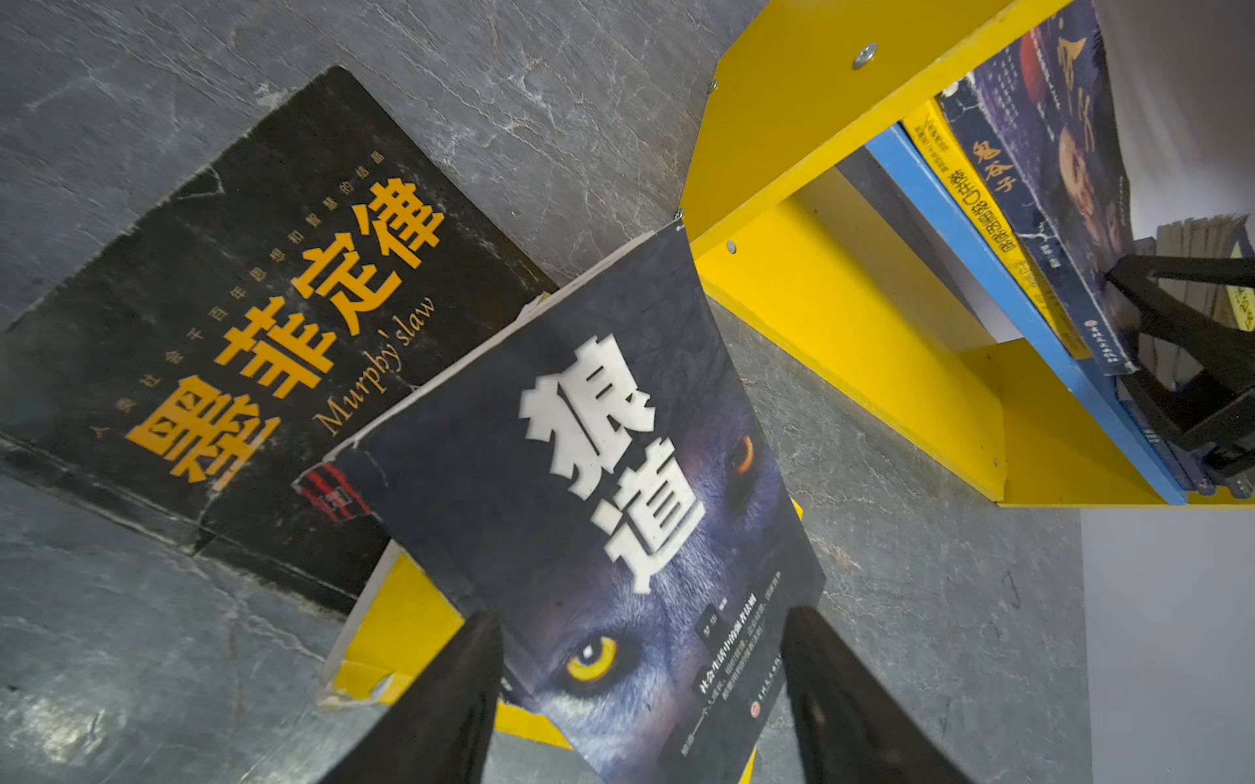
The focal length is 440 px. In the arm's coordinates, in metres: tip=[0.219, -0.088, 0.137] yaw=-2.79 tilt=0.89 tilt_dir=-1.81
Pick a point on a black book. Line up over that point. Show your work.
Black book: pixel (259, 305)
Where the gripper would land: (519, 591)
Gap right in the picture ≈ -0.083 m
Gap up in the picture ≈ 0.087 m
Picture right, in the arm's axes = (cos(yaw), sin(yaw)) = (cos(-2.79), sin(-2.79)) = (-0.939, -0.344)
Picture up, in the arm's axes = (-sin(yaw), cos(yaw)) = (0.344, -0.939)
Move = gap right · picture right + gap up · picture up = -0.083 · (-0.939, -0.344) + 0.087 · (0.344, -0.939) = (0.108, -0.053) m
Target = tip + move = (0.219, -0.088) + (0.108, -0.053) = (0.327, -0.141) m
Length of the move = √(0.108² + (-0.053)²) = 0.120 m
Lined up already (within 0.02 m)? 0.120 ≥ 0.02, so no
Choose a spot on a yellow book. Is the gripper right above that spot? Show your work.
Yellow book: pixel (400, 632)
Where the gripper would land: (519, 591)
Gap right in the picture ≈ -0.034 m
Gap up in the picture ≈ -0.009 m
Picture right, in the arm's axes = (cos(yaw), sin(yaw)) = (cos(-2.79), sin(-2.79)) = (-0.939, -0.344)
Picture up, in the arm's axes = (-sin(yaw), cos(yaw)) = (0.344, -0.939)
Move = gap right · picture right + gap up · picture up = -0.034 · (-0.939, -0.344) + (-0.009) · (0.344, -0.939) = (0.029, 0.020) m
Target = tip + move = (0.219, -0.088) + (0.029, 0.020) = (0.248, -0.068) m
Length of the move = √(0.029² + 0.020²) = 0.035 m
Lined up (within 0.02 m)? 0.035 ≥ 0.02, so no
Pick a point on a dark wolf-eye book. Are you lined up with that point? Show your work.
Dark wolf-eye book: pixel (612, 475)
Where the gripper would land: (519, 591)
Gap right in the picture ≈ 0.035 m
Gap up in the picture ≈ 0.036 m
Picture right, in the arm's axes = (cos(yaw), sin(yaw)) = (cos(-2.79), sin(-2.79)) = (-0.939, -0.344)
Picture up, in the arm's axes = (-sin(yaw), cos(yaw)) = (0.344, -0.939)
Move = gap right · picture right + gap up · picture up = 0.035 · (-0.939, -0.344) + 0.036 · (0.344, -0.939) = (-0.020, -0.046) m
Target = tip + move = (0.219, -0.088) + (-0.020, -0.046) = (0.199, -0.134) m
Length of the move = √((-0.020)² + (-0.046)²) = 0.050 m
Lined up (within 0.02 m)? 0.050 ≥ 0.02, so no
